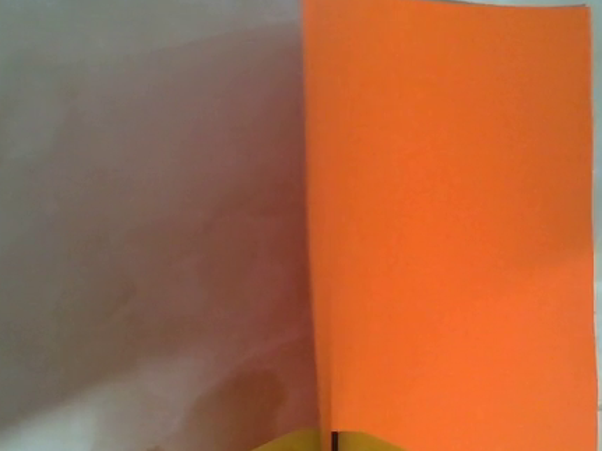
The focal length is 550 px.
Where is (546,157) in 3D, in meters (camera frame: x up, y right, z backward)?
(0.023, 0.081, -0.179)

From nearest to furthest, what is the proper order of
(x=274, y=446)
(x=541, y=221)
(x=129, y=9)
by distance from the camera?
(x=274, y=446) → (x=129, y=9) → (x=541, y=221)

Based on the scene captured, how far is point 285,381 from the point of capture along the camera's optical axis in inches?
5.24

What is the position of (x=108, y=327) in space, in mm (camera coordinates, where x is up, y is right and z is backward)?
(-20, -38, -111)

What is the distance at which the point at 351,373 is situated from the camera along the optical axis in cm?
13.9

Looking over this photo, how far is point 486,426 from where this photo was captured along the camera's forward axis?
6.78 inches

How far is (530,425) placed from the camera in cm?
18.6

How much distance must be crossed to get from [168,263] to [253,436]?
48 millimetres

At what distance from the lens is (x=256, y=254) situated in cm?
12.7

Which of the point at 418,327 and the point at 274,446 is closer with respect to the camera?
the point at 274,446

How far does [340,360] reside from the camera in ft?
0.449

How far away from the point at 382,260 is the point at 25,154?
0.085 meters

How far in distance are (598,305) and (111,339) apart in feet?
0.591

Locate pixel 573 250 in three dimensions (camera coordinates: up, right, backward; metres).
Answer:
(-0.009, 0.098, -0.192)

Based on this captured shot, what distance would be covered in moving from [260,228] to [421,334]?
0.058 meters

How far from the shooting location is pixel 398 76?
144 millimetres

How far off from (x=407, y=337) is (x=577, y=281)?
8.6 centimetres

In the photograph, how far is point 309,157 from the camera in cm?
13.2

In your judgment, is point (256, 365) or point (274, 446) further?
point (256, 365)

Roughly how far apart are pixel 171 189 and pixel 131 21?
3.3cm

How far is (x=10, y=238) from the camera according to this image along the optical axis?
0.101 m

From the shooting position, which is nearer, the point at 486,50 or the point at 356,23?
the point at 356,23

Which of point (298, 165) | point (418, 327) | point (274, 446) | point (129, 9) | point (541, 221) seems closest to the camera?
point (274, 446)
